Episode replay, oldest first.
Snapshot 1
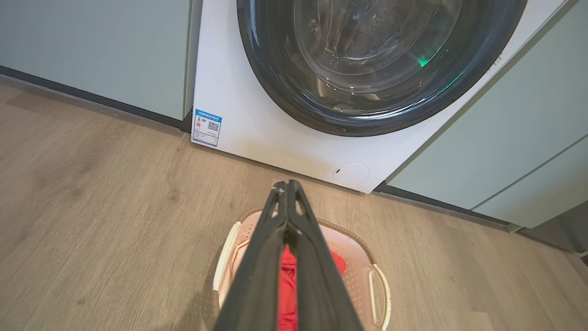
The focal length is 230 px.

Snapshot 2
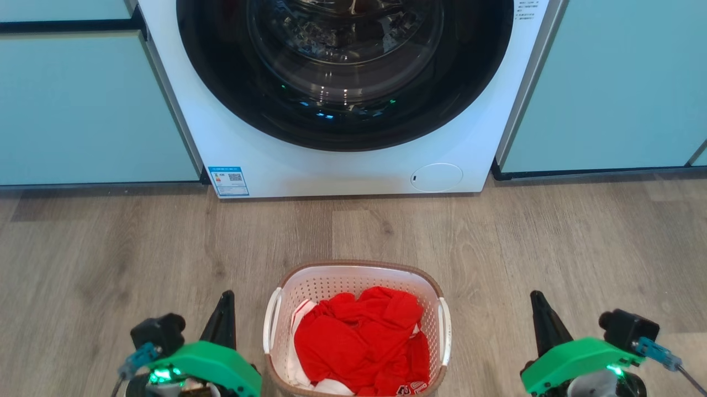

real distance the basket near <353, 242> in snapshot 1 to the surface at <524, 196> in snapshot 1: 82 cm
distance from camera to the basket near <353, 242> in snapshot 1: 47 cm
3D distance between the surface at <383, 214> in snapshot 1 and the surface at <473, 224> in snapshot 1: 51 cm
